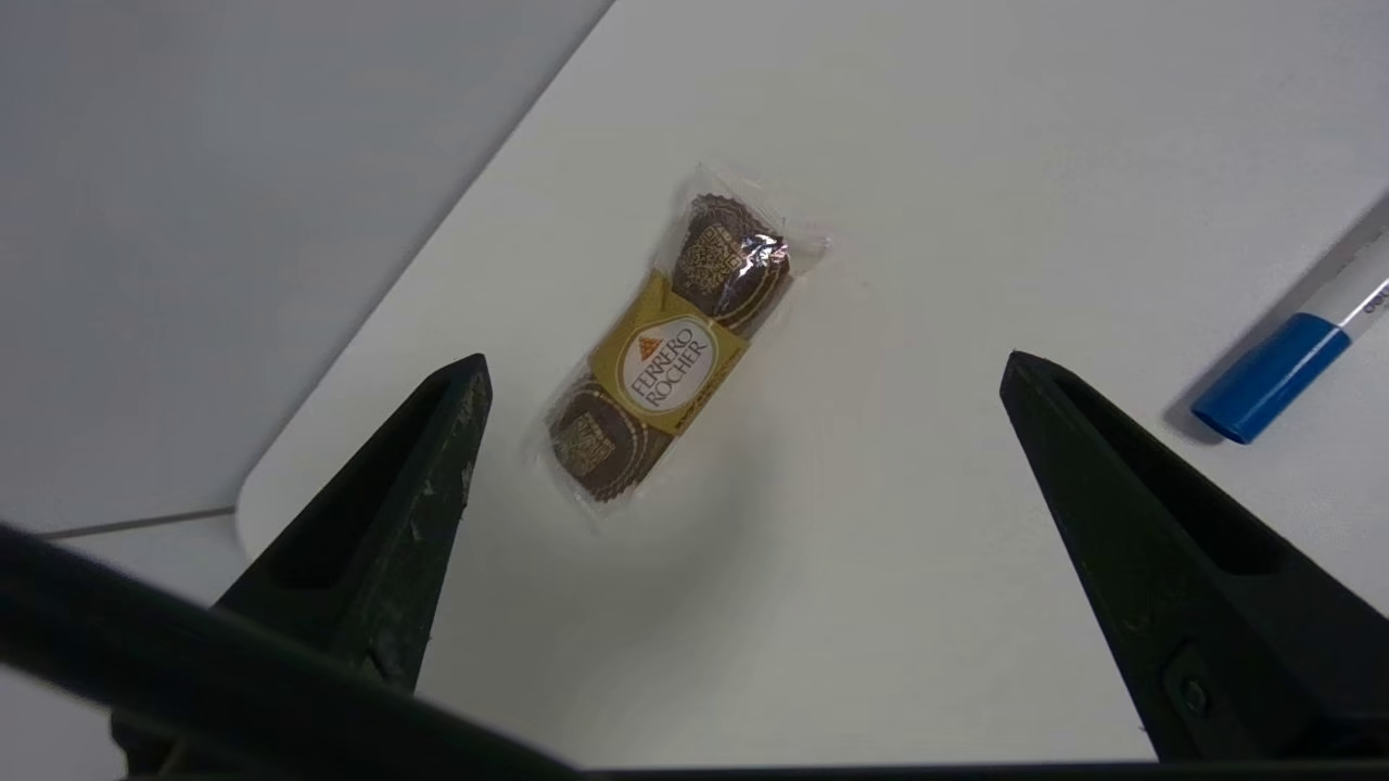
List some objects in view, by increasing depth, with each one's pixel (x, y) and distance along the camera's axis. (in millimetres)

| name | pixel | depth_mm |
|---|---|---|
| blue and white marker | [1247, 397] | 199 |
| ferrero rocher chocolate pack | [696, 314] | 230 |

